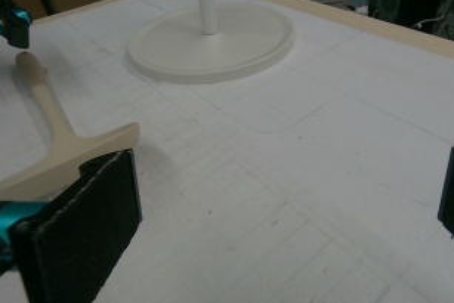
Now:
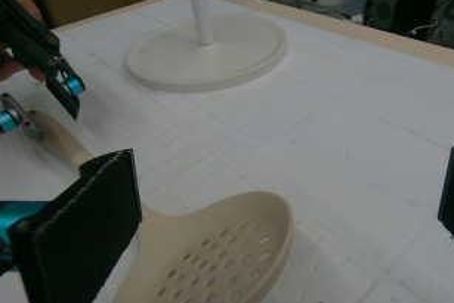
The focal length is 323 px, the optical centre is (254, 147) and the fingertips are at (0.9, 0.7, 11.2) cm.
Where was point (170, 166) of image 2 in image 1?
[174, 160]
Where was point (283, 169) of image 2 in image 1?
[291, 166]
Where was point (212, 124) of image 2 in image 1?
[217, 117]
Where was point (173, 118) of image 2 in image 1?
[177, 110]
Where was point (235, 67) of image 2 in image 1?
[241, 58]
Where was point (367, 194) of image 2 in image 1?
[378, 194]
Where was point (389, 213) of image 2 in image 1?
[401, 214]
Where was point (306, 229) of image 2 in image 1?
[316, 230]
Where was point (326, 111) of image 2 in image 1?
[334, 106]
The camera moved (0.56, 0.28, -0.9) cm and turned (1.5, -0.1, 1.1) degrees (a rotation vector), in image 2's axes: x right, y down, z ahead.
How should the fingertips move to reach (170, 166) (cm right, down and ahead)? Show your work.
Same point in image 1: (174, 160)
Lens distortion: small
Corrected for the turn = (174, 160) rotated by (-1.5, 0.1, -1.1) degrees = (175, 170)
Disparity in x = 175 − 170 = 5 px, too small to triangulate
Estimated depth ≈ 26.2 cm
Right of the camera = (x − centre x) × depth ÷ focal length = (170 − 254) × 26.2 ÷ 323 = -6.8 cm
Down from the camera = (y − centre y) × depth ÷ focal length = (166 − 147) × 26.2 ÷ 323 = 1.5 cm
From the fingertips = (right, down, depth) − fingertips = (-6.8, 1.5, 26.2) − (0.9, 0.7, 11.2) = (-7.7, 0.8, 15.0) cm
Would closing now pinch that exact spot? no
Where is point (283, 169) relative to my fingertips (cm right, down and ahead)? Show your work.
Same point in image 1: (291, 166)
Lens distortion: small
Corrected for the turn = (291, 166) rotated by (-1.5, 0.1, -1.1) degrees = (292, 174)
Disparity in x = 292 − 283 = 9 px, too small to triangulate
Estimated depth ≈ 25.0 cm
Right of the camera = (x − centre x) × depth ÷ focal length = (283 − 254) × 25.0 ÷ 323 = 2.2 cm
Down from the camera = (y − centre y) × depth ÷ focal length = (169 − 147) × 25.0 ÷ 323 = 1.7 cm
From the fingertips = (right, down, depth) − fingertips = (2.2, 1.7, 25.0) − (0.9, 0.7, 11.2) = (1.3, 1.0, 13.8) cm
Would closing now pinch that exact spot? no
